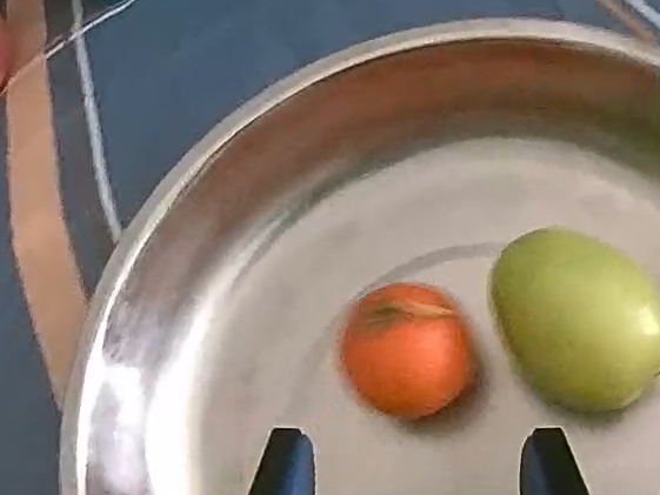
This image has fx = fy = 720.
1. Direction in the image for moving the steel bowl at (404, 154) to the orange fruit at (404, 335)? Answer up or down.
down
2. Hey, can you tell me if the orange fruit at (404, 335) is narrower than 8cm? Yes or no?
yes
